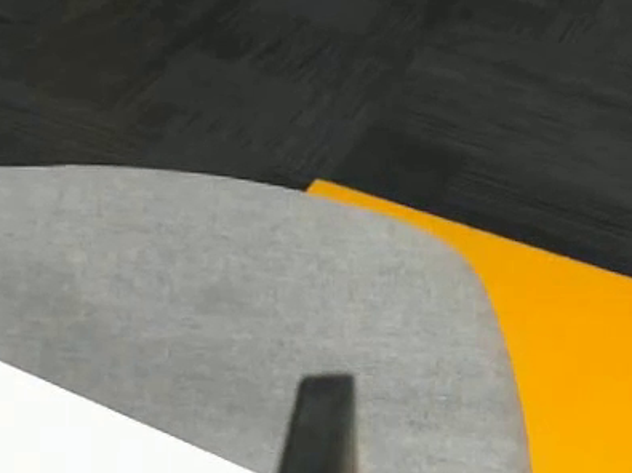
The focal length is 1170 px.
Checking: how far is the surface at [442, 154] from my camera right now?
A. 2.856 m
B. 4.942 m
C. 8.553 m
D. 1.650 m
D
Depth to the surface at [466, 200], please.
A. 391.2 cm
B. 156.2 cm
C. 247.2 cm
B
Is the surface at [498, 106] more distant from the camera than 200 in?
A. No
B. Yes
A
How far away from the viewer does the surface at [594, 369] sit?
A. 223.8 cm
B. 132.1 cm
B
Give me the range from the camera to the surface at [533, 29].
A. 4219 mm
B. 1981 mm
B
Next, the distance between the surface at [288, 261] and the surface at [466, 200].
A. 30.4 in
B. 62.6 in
A
